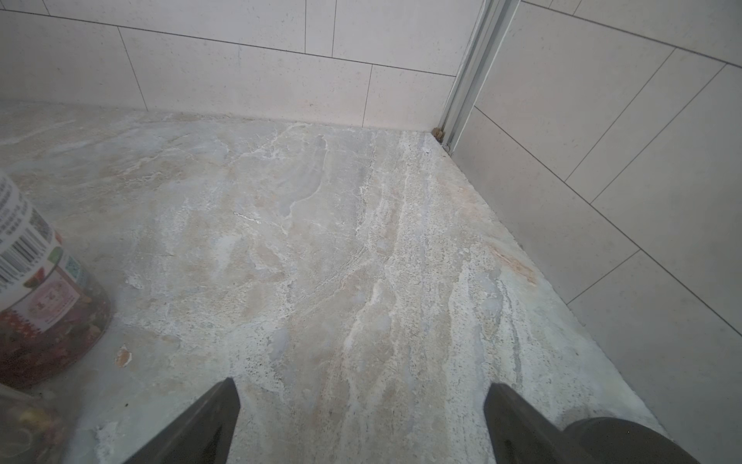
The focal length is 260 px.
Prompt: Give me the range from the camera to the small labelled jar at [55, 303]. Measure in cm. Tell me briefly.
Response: Approximately 12.6 cm.

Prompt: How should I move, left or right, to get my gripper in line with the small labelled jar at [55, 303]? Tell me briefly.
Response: Left for the small labelled jar at [55, 303].

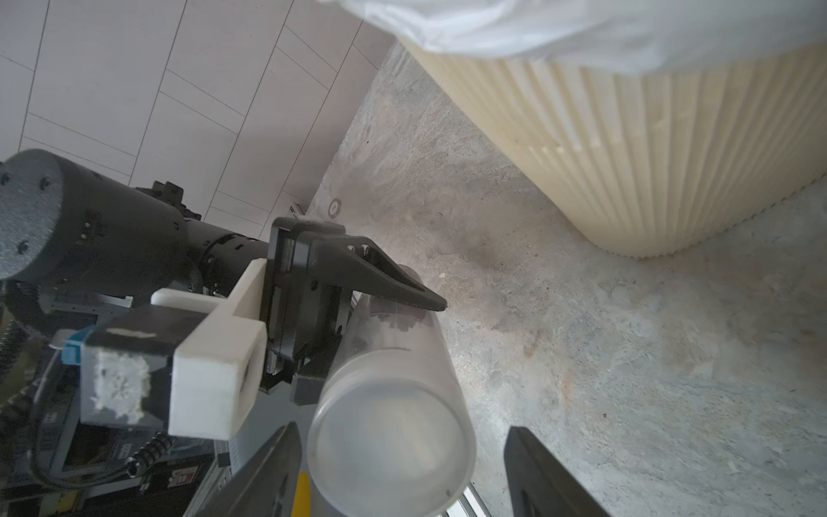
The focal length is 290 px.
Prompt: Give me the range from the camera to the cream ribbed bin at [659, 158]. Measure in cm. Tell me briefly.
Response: Approximately 10.6 cm.

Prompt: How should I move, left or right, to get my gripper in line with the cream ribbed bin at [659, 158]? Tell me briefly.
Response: Right for the cream ribbed bin at [659, 158].

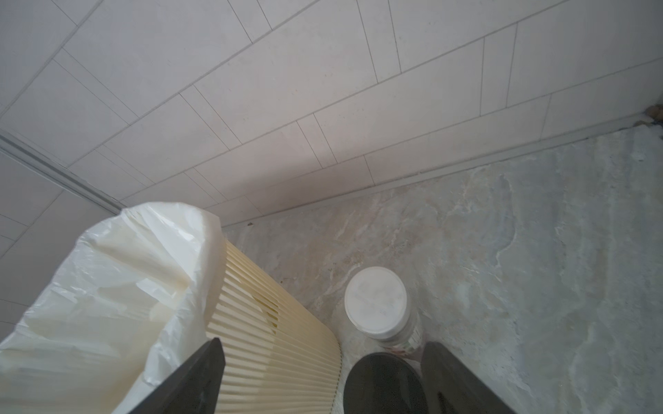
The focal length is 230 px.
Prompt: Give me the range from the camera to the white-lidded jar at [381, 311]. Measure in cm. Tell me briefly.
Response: Approximately 22.2 cm.

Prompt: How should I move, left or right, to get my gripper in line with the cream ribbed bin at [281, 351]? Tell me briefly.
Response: Left for the cream ribbed bin at [281, 351].

